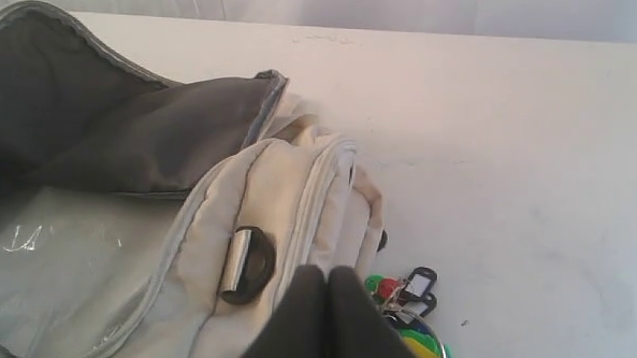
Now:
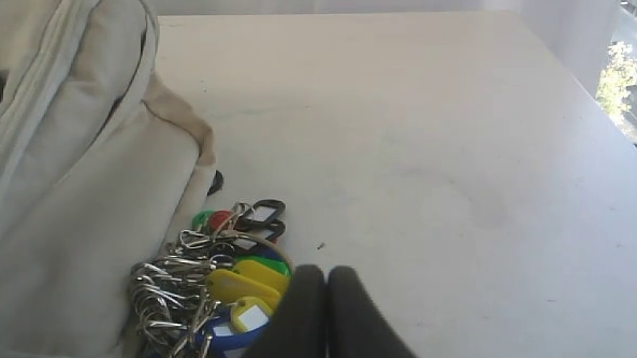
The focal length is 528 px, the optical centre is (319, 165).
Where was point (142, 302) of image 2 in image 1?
out of view
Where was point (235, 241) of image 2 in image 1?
[398, 314]
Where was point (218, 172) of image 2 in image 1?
[384, 232]
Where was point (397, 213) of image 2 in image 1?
[533, 300]
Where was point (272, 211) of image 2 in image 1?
[427, 282]
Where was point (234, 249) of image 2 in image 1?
[397, 323]
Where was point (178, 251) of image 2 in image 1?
hidden
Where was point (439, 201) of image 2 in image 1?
[572, 294]
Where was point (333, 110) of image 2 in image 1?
[486, 169]
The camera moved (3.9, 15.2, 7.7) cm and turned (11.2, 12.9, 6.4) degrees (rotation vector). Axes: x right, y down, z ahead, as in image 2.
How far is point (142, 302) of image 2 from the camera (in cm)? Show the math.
In image 1: out of view, so can't triangulate
Depth ≈ 27.9 cm
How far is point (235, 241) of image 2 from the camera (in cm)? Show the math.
In image 1: (398, 314)
Lens distortion: small
With the camera's turn undone = (398, 314) rotated by (-11.2, -12.9, -6.4) degrees = (303, 427)
Parallax in y = 427 − 241 = 186 px
Pixels from centre = 427 − 165 = 262 px
Depth = (focal length × move down − pixels from centre × move ahead) / parallax = (528 × 15.2 − 262 × 7.7) / 186 = (8025.6 − 2017.4) / 186 = 6008.2 / 186 = 32.3 cm
